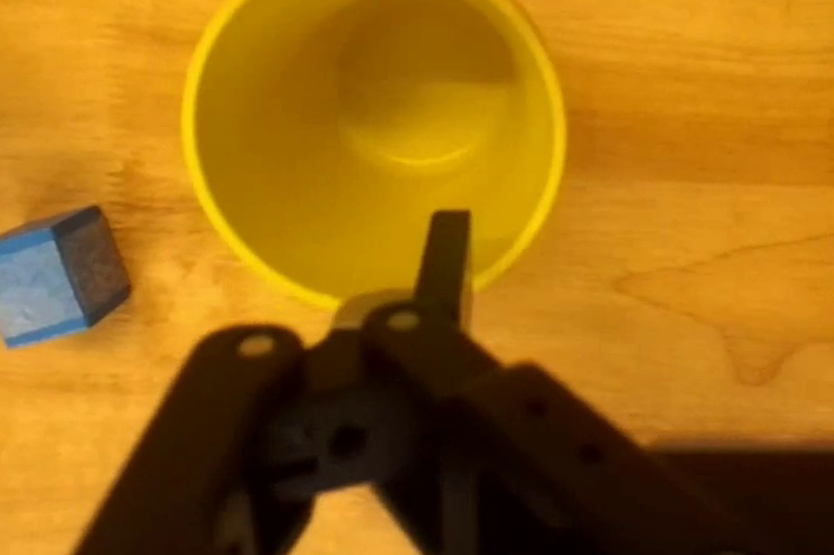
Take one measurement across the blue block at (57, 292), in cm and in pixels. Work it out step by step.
Real span ~ 3.6 cm
Edges: (31, 223), (72, 331)
Apparent span = sqrt((72 - 31)**2 + (331 - 223)**2) = 116 px
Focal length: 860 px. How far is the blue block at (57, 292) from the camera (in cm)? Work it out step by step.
Depth = focal length * real span / apparent span = 860 * 3.6 / 116 = 26.7 cm
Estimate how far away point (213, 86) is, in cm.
18.4
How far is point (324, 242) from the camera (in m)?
0.210
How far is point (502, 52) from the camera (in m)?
0.272
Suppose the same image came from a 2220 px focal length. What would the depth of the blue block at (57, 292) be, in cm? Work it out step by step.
Depth = focal length * real span / apparent span = 2220 * 3.6 / 116 = 68.9 cm
